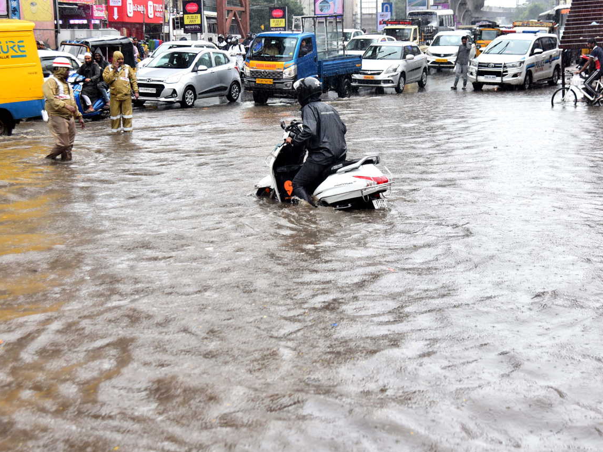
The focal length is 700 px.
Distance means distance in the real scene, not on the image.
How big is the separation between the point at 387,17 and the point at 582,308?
73009 mm

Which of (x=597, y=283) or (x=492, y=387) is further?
(x=597, y=283)

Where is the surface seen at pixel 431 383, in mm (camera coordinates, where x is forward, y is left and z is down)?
(3861, -719, 870)

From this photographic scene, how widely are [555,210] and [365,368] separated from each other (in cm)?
455

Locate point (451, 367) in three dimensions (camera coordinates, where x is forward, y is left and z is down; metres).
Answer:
(4.05, -0.87, 0.82)

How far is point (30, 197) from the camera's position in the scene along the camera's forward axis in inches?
336

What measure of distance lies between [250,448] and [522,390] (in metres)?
1.55

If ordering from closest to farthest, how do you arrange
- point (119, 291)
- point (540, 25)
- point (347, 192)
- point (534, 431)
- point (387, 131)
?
1. point (534, 431)
2. point (119, 291)
3. point (347, 192)
4. point (387, 131)
5. point (540, 25)

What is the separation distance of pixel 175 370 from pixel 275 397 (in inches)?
26.1

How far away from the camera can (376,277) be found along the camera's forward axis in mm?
5628

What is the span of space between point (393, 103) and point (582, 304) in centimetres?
1588

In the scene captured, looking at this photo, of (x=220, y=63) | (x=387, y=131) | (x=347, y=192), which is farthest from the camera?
(x=220, y=63)

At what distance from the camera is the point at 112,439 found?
10.9 feet

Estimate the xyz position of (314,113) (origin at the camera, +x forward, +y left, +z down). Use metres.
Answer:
(7.32, -0.14, -1.18)

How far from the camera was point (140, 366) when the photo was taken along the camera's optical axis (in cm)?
406

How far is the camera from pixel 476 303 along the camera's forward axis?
199 inches

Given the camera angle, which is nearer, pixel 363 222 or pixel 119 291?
pixel 119 291

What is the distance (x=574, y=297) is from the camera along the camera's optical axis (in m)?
5.16

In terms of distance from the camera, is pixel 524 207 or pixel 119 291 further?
pixel 524 207

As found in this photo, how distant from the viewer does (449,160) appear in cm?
1094

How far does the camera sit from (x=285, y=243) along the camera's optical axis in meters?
6.56

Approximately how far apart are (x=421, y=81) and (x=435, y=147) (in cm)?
1399

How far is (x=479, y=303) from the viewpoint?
16.6 feet
